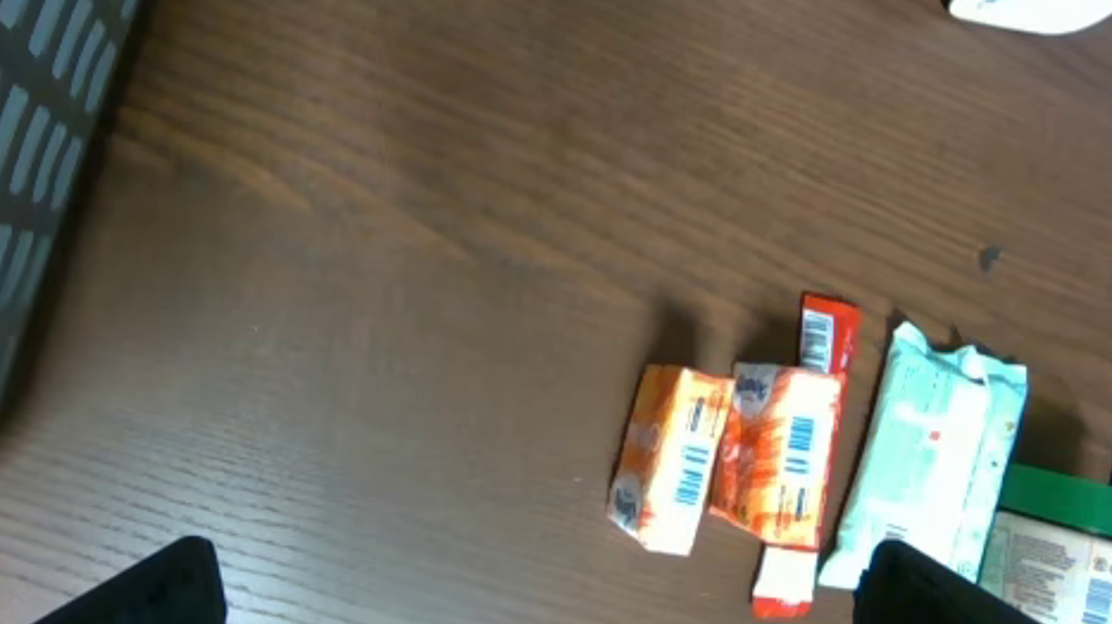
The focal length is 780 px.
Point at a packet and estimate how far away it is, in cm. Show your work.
Location: (658, 489)
Edge pixels: (643, 546), (692, 369)
Size in the image = sqrt((692 - 643)**2 + (546 - 369)**2) = 184 px
Actual size ~ 7.4 cm
Distance = focal length * actual size / size in the image = 780 * 7.4 / 184 = 31.4 cm
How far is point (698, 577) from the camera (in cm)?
37.0
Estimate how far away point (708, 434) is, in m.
0.316
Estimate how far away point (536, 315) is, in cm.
35.5
